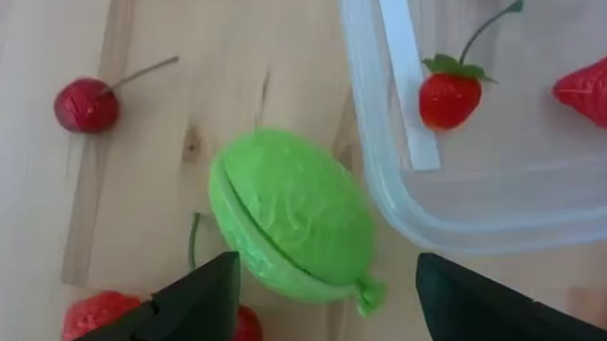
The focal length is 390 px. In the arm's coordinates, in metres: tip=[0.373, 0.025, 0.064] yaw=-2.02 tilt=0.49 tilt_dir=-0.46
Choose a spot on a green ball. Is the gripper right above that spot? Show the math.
Green ball: at (292, 231)
Going straight down, the gripper lands at: (326, 267)
Offset right in the image ≈ -0.011 m
Offset up in the image ≈ 0.010 m
Image right, in the arm's axes = (cos(yaw), sin(yaw)) = (cos(-2.02), sin(-2.02)) = (-0.434, -0.901)
Image up, in the arm's axes = (-sin(yaw), cos(yaw)) = (0.901, -0.434)
Move = offset right × image right + offset up × image up = -0.011 × (-0.434, -0.901) + 0.010 × (0.901, -0.434) = (0.014, 0.006) m
New position = tip + move = (0.373, 0.025) + (0.014, 0.006) = (0.387, 0.031) m
Length of the move = √(0.014² + 0.006²) = 0.015 m
Lined up (within 0.02 m)? 0.015 < 0.02, so yes
